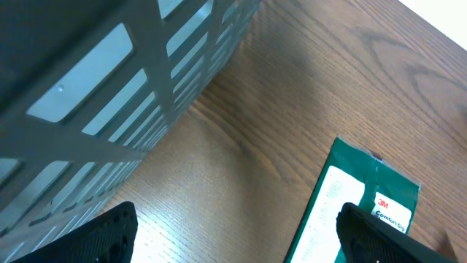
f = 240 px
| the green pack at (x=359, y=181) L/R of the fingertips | right |
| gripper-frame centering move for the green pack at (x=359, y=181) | 161 mm to the right / 119 mm down |
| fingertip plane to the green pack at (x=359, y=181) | 175 mm |
